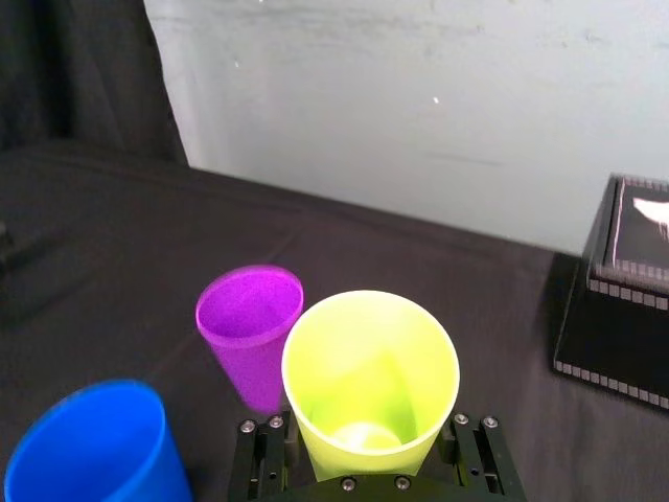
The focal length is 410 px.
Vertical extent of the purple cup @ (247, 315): 0.083 m.
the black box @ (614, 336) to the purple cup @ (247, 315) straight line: 0.230 m.
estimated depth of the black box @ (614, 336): 0.244 m.
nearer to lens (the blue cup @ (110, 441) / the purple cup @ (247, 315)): The blue cup.
